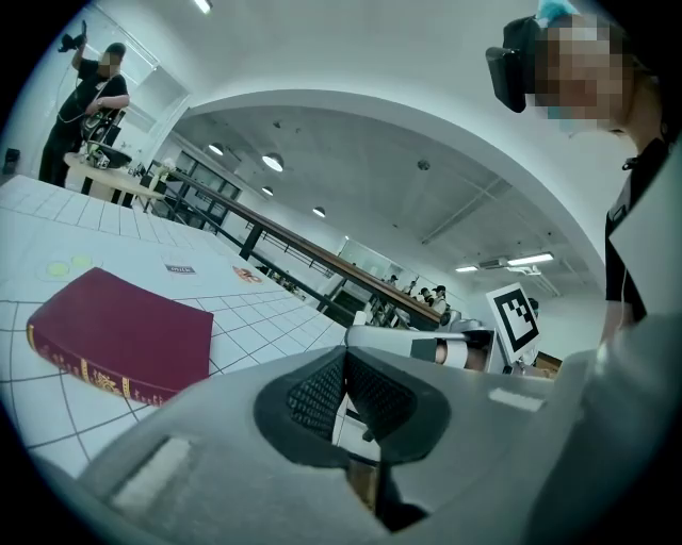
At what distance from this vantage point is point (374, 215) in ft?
17.105

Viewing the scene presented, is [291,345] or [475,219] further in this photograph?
[475,219]

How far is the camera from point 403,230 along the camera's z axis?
5.115 m

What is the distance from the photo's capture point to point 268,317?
0.399 metres

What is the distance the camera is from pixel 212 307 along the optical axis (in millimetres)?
295

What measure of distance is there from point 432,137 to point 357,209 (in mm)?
4534

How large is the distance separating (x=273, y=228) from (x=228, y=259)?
1.161 feet

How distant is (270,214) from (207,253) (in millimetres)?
6392

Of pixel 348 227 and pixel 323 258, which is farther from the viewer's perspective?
pixel 348 227

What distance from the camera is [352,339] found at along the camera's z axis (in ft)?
0.483

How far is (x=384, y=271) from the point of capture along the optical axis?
227.30 inches

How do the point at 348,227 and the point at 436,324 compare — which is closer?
the point at 436,324

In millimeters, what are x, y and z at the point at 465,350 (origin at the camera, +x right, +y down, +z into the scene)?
(117, 77, 122)

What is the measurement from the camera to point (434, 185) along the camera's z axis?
111.81 inches

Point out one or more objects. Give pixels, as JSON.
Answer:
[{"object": "book", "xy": [123, 347]}]

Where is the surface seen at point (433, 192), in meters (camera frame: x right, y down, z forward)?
(1.969, -1.699, 3.029)

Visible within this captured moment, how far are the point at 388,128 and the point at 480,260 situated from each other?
451.9 cm

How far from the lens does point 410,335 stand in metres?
0.134
